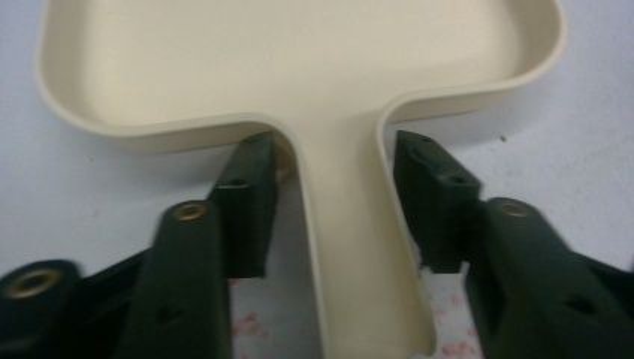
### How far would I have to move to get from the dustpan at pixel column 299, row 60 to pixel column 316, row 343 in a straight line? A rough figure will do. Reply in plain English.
The vector from the dustpan at pixel column 299, row 60 to pixel column 316, row 343 has a length of 9 cm.

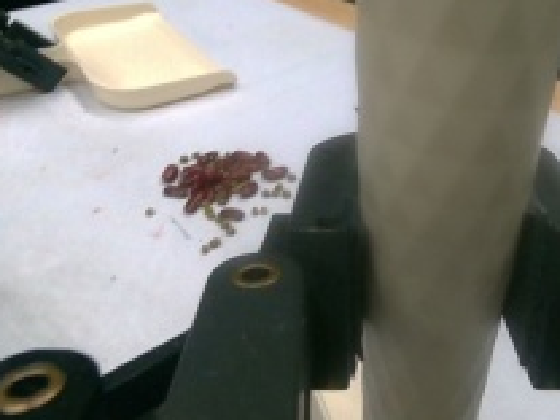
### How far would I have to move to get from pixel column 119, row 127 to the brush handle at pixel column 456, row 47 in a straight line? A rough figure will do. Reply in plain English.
The vector from pixel column 119, row 127 to the brush handle at pixel column 456, row 47 has a length of 40 cm.

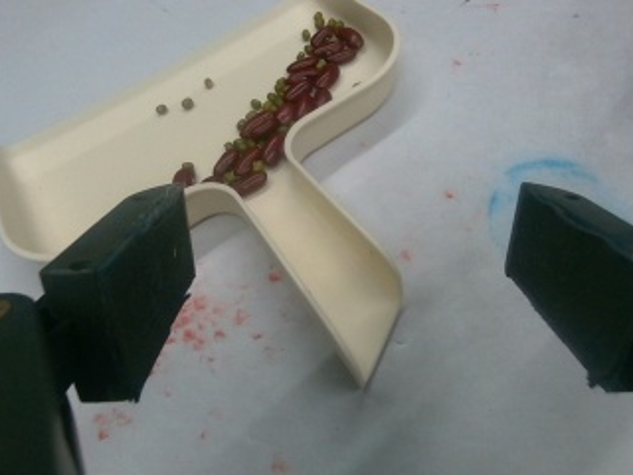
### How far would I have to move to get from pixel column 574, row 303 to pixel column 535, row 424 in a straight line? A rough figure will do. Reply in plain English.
The vector from pixel column 574, row 303 to pixel column 535, row 424 has a length of 5 cm.

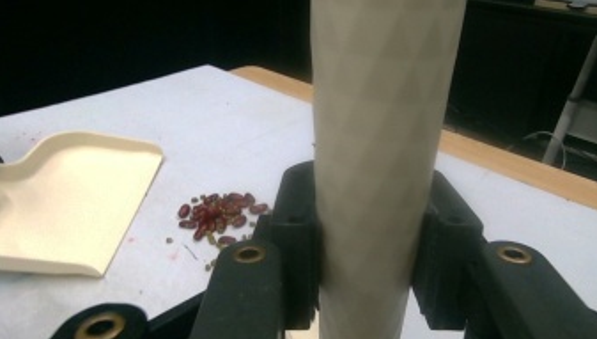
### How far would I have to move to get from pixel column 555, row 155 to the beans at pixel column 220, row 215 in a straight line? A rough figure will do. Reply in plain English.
The vector from pixel column 555, row 155 to the beans at pixel column 220, row 215 has a length of 152 cm.

